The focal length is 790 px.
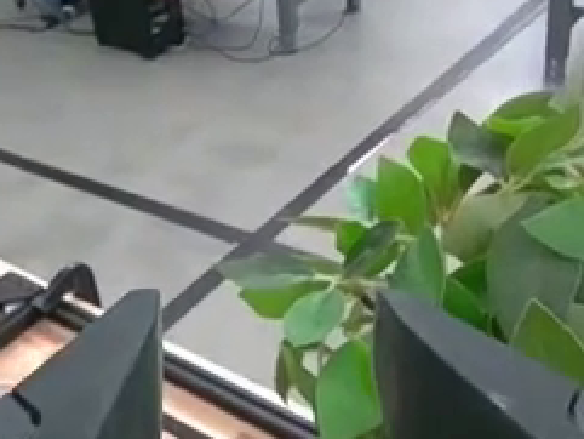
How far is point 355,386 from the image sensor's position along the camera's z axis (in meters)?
0.229

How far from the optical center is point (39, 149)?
3013 mm

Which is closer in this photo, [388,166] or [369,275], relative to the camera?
[369,275]

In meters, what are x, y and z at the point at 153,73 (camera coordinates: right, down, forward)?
(-0.629, -0.660, 3.506)

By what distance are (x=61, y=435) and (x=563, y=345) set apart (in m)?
0.138

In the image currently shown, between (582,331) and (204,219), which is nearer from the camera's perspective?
(582,331)

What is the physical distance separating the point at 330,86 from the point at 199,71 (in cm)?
62.1

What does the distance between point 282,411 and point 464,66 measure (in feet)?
9.266

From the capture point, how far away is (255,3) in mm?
3980

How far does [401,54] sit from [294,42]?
1.571ft

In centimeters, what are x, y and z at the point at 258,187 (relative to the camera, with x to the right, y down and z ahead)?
(-12.0, -10.9, 266.9)

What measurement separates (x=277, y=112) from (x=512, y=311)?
115.76 inches

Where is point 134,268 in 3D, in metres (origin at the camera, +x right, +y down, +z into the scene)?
(-0.474, 0.143, 2.334)

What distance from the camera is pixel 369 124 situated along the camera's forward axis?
116.82 inches

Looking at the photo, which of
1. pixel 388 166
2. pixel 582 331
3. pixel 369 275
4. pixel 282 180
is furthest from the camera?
pixel 282 180

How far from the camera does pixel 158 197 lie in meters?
2.647

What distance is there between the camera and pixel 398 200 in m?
0.285

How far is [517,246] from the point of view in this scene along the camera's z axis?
226mm

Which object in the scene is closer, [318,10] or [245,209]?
[245,209]

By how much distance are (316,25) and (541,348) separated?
377.7 cm

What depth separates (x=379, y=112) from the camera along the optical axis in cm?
305.5

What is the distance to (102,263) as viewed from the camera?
7.763 ft

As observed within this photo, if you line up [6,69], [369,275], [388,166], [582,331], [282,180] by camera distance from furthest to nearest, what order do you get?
[6,69], [282,180], [388,166], [369,275], [582,331]
